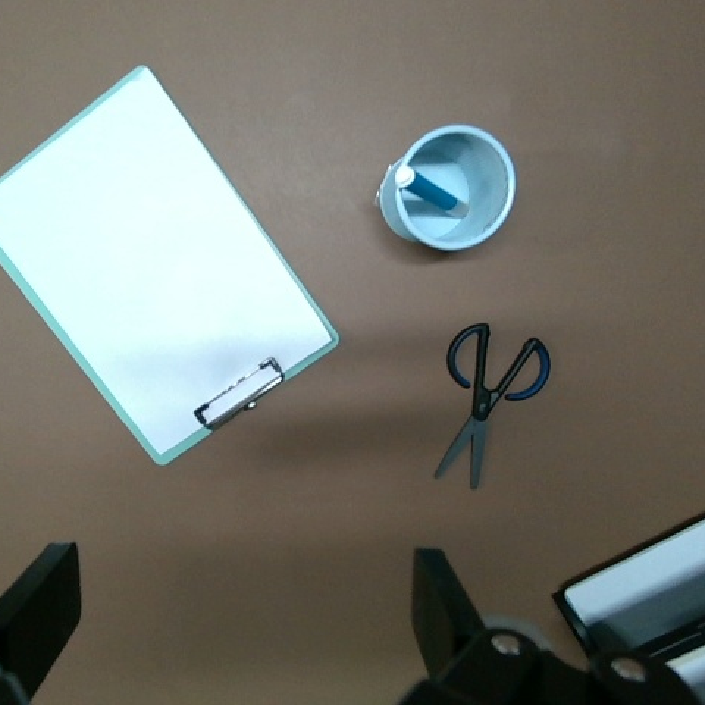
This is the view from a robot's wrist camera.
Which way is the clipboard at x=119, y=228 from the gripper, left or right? Left, judging by the image.
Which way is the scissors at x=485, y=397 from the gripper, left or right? Right, judging by the image.
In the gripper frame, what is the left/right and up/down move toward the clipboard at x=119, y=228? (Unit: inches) It's 5.6in left and 5.3in up in the gripper's frame.
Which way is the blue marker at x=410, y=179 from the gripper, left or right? Right, judging by the image.
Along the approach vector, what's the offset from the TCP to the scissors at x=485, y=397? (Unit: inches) Around 14.9in forward.
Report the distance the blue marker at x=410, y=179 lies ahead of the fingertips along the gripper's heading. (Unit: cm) Approx. 25.8cm.
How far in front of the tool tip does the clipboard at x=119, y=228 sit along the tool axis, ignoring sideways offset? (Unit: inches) Looks like 15.1in.
